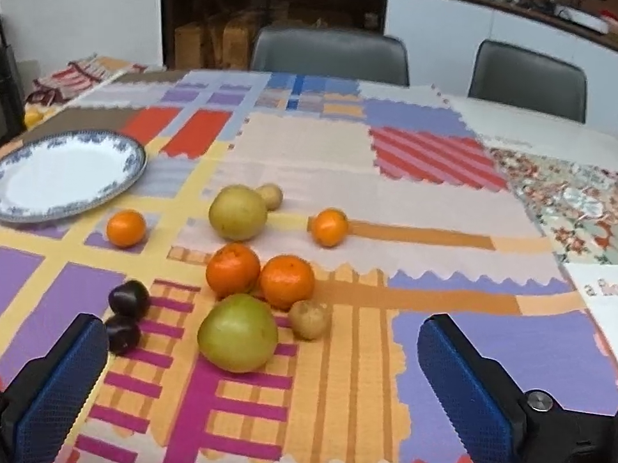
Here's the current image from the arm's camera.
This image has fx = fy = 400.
Q: gripper aperture needed for the small yellow fruit at (308, 319)?
A: 3 cm
Q: Please tell me whether the plate at (63, 175) or the small yellow fruit at (308, 319) is farther from the camera.
A: The plate
